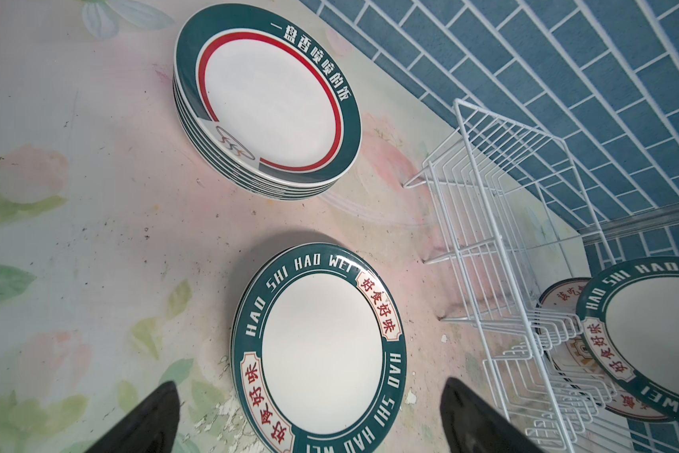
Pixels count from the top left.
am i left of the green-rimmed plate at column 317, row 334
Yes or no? yes
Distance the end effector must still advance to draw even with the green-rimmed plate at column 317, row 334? 14.0 centimetres in the pointing direction.
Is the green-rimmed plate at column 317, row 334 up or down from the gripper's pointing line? Shift down.
